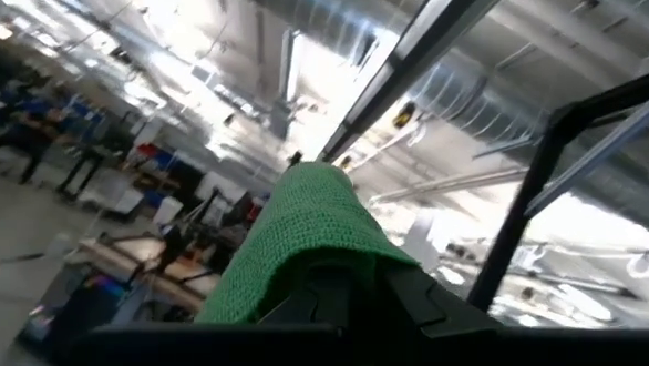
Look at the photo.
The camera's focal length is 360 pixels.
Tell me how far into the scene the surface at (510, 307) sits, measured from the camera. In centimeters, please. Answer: 450.8 centimeters
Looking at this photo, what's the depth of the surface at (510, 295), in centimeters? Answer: 456.2 centimeters
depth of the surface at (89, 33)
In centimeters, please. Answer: 451.3 centimeters
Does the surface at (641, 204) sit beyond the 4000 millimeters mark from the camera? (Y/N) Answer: N
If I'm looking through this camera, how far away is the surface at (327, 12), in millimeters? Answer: 2483 millimeters
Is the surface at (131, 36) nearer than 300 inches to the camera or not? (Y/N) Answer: Y
